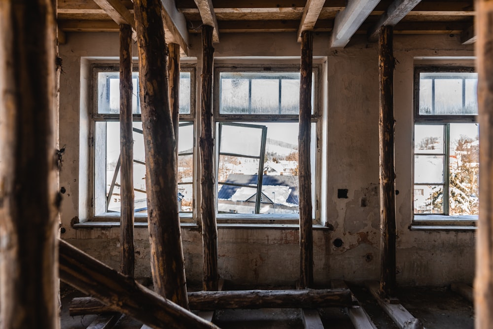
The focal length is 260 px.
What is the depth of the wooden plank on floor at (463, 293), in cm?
321.9
